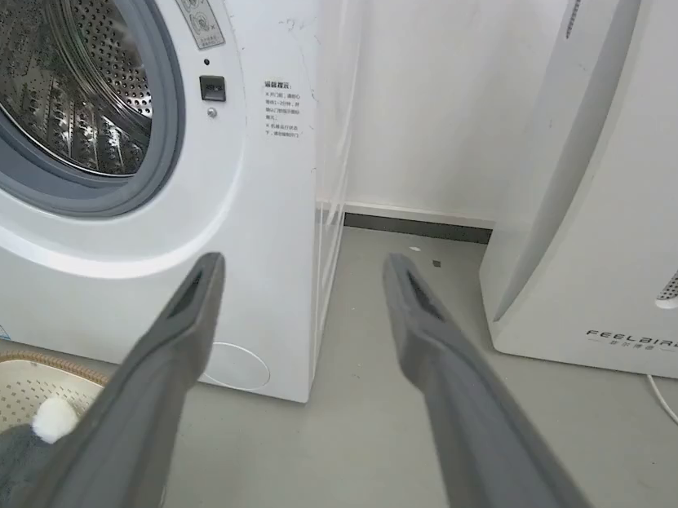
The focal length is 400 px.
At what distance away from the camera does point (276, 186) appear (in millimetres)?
380

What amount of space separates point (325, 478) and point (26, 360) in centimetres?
43.6

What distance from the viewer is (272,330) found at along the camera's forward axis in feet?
1.688

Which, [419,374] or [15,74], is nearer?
[419,374]

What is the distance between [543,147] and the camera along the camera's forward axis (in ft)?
1.942

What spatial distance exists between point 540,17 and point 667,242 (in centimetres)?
42.5

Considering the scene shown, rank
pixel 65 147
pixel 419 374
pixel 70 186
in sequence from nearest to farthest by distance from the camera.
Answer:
pixel 419 374, pixel 70 186, pixel 65 147

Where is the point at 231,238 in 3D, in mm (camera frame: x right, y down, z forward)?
(-117, -17, 426)

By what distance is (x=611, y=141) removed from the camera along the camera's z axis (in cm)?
47.0

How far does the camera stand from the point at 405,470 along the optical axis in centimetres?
58.2

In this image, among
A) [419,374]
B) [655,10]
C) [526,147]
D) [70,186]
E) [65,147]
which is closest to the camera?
[419,374]

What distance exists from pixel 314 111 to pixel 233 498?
503mm

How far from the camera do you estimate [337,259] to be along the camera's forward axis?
94.6 centimetres

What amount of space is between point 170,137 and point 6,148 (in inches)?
10.99

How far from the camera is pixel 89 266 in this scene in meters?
0.505

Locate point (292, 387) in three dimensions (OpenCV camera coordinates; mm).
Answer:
(-69, 197, 594)

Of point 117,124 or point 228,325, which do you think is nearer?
point 228,325

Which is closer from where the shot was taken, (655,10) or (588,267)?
(655,10)

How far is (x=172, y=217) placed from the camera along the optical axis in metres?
0.446

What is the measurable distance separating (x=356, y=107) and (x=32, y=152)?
23.21 inches

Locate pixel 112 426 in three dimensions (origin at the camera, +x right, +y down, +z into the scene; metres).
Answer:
(-0.036, 0.028, 0.061)

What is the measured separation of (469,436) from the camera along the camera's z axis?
6.9 cm

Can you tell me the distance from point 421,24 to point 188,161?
0.548 metres
